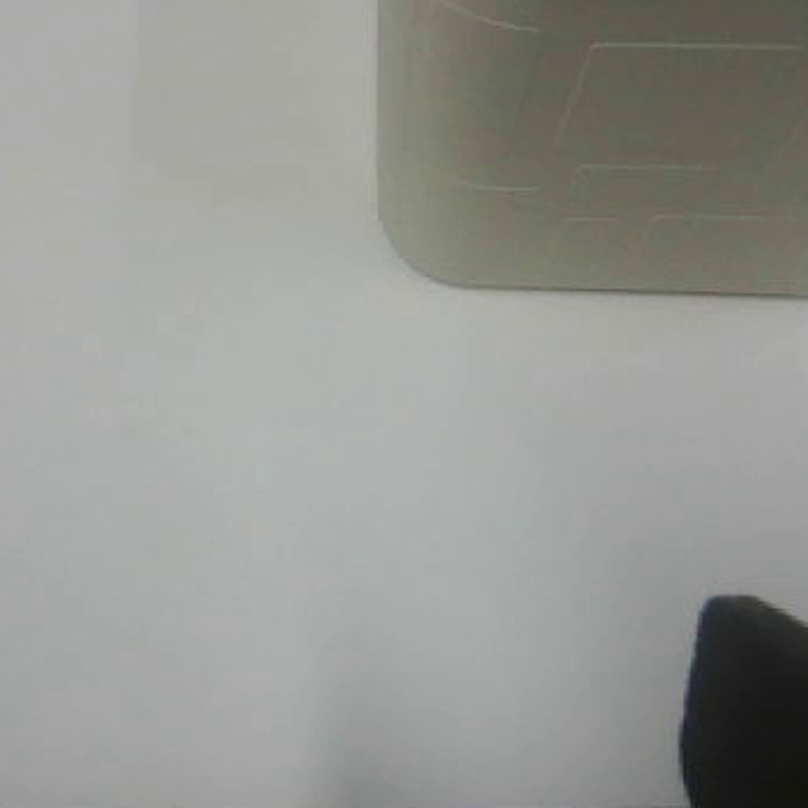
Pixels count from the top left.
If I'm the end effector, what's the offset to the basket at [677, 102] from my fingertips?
Right 0.096 meters / up 0.040 meters / forward 0.148 meters.
